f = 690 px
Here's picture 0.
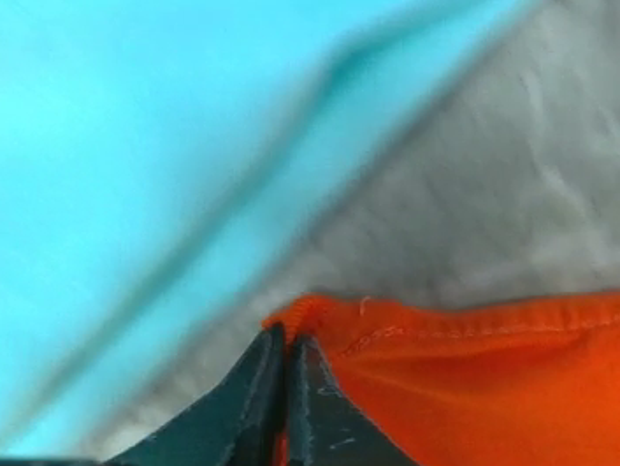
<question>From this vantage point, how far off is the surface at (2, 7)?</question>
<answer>The surface at (2, 7) is at a depth of 10.4 centimeters.</answer>
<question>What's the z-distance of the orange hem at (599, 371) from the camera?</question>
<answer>The camera sees the orange hem at (599, 371) at a depth of 15.4 centimeters.</answer>
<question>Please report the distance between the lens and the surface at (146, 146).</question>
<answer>The depth at the surface at (146, 146) is 10.8 centimeters.</answer>
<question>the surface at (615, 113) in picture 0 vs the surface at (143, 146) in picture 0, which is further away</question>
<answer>When the surface at (615, 113) in picture 0 and the surface at (143, 146) in picture 0 are compared by camera distance, the farther is the surface at (615, 113) in picture 0.</answer>
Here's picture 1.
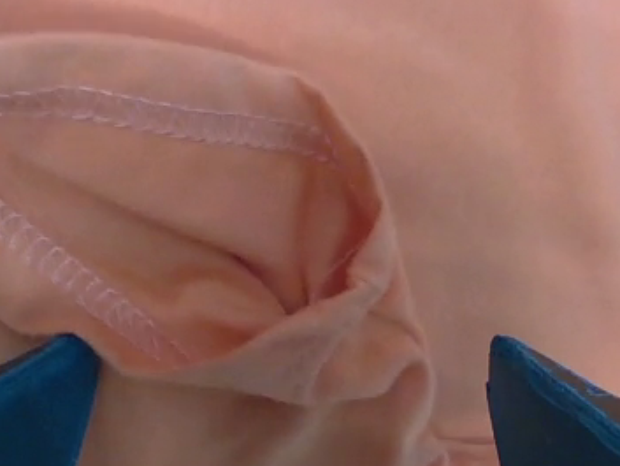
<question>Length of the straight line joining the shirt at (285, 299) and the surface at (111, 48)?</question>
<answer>The segment joining the shirt at (285, 299) and the surface at (111, 48) has a length of 6.9 centimeters.</answer>
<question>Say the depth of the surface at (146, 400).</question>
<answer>The z-distance from the camera to the surface at (146, 400) is 16.0 centimeters.</answer>
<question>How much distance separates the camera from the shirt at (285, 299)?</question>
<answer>From where the picture was taken, the shirt at (285, 299) is about 16.9 centimeters away.</answer>
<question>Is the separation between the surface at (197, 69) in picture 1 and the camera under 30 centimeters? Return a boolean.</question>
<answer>true</answer>
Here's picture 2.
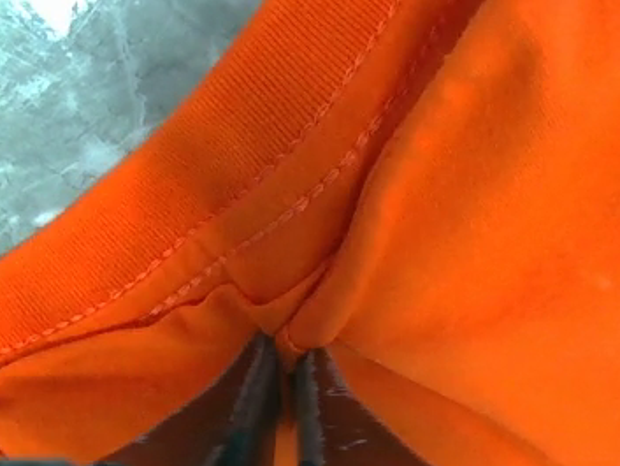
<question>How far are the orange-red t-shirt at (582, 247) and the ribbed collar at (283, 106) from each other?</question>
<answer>The distance separating the orange-red t-shirt at (582, 247) and the ribbed collar at (283, 106) is roughly 6.7 centimeters.</answer>
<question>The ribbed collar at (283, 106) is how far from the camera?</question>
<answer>The z-distance from the camera to the ribbed collar at (283, 106) is 12.5 centimeters.</answer>
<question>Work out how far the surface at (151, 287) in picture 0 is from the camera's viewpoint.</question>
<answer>The camera sees the surface at (151, 287) in picture 0 at a depth of 12.2 centimeters.</answer>
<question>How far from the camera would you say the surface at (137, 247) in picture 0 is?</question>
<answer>From the lens, the surface at (137, 247) in picture 0 is about 11.4 centimeters away.</answer>
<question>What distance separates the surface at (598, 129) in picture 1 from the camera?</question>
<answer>The estimated depth of the surface at (598, 129) in picture 1 from the camera is 18.6 centimeters.</answer>
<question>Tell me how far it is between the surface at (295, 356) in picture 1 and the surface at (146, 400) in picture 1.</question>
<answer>The real-world distance between the surface at (295, 356) in picture 1 and the surface at (146, 400) in picture 1 is approximately 3.7 centimeters.</answer>
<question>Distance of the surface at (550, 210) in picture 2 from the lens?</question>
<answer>The depth of the surface at (550, 210) in picture 2 is 13.3 centimeters.</answer>
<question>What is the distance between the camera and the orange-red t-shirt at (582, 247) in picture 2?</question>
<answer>The orange-red t-shirt at (582, 247) in picture 2 lies at roughly 13.9 centimeters from the camera.</answer>
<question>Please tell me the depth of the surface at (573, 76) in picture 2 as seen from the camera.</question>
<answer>The camera is separated from the surface at (573, 76) in picture 2 by 12.1 centimeters.</answer>
